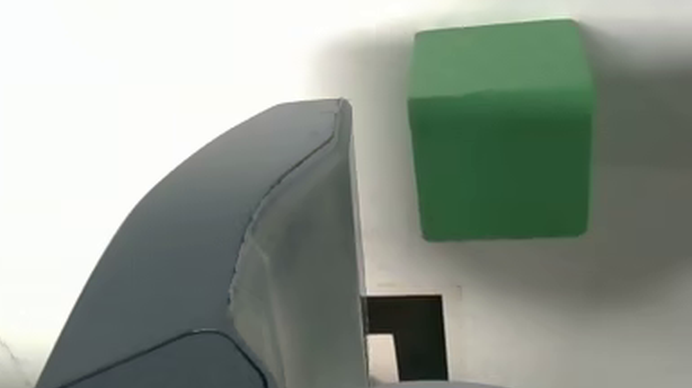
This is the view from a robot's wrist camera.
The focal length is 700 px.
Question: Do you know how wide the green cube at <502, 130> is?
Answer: 3.8cm.

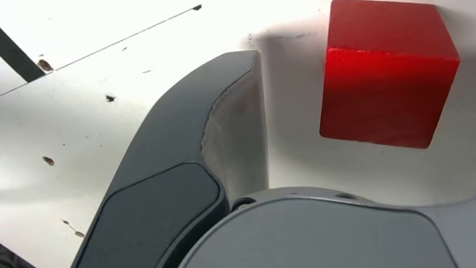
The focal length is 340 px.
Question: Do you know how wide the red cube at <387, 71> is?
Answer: 3.8cm.

